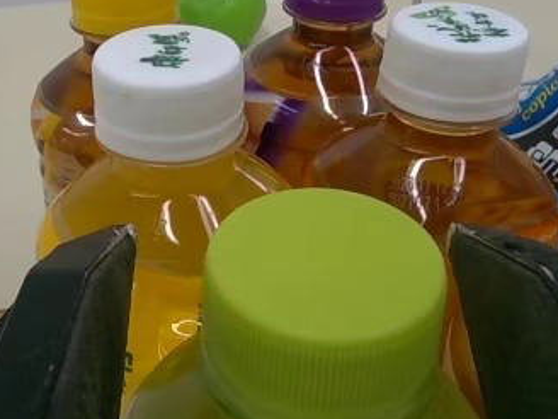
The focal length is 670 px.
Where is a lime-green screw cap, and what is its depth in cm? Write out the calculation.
Location: (324, 278)
Edges: (202, 310), (442, 323)
Apparent size = √((442 − 202)² + (323 − 310)²) = 240 px
True size ≈ 2.7 cm
Distance = focal length × true size / apparent size = 670 × 2.7 / 240 = 7.5 cm
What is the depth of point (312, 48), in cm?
19.8
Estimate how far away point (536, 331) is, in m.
0.081
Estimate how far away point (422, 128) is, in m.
0.143
